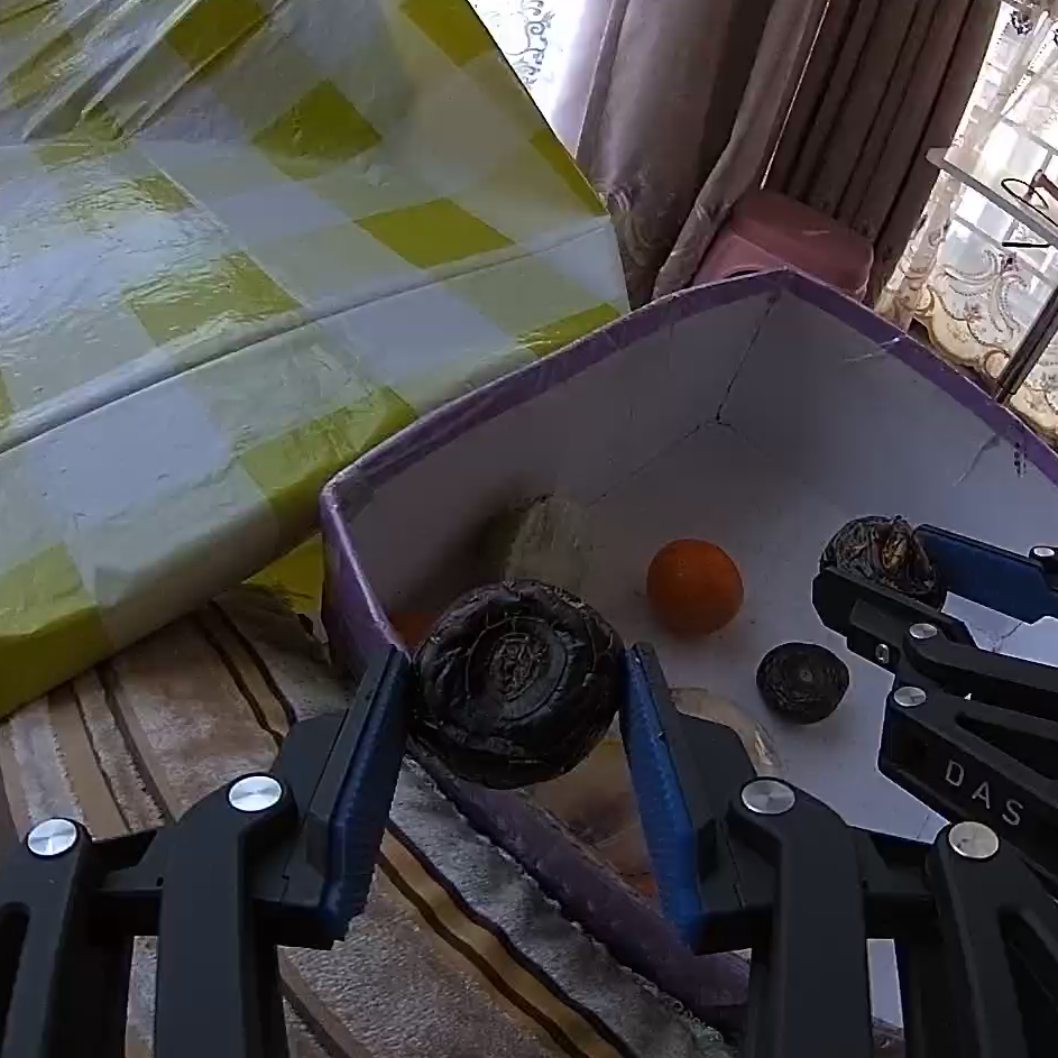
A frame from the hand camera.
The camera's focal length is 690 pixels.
Prompt: What's the minimum gripper opening that fits around the dark wrinkled fruit seen at column 516, row 700, in inches? Format: JSON
Response: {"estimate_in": 1.4}

Prompt: The dark wrinkled fruit seen at column 516, row 700 or the purple-edged box seen at column 909, row 347, which one's closer? Format: JSON
Response: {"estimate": "dark wrinkled fruit"}

Prompt: How far is the striped rug seen at column 516, row 986 from where the picture was taken, in inches? Format: JSON
Response: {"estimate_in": 4.9}

Prompt: Checking: how far is the striped rug seen at column 516, row 986 from the dark wrinkled fruit seen at column 516, row 700, in inches? Format: JSON
Response: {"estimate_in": 2.9}

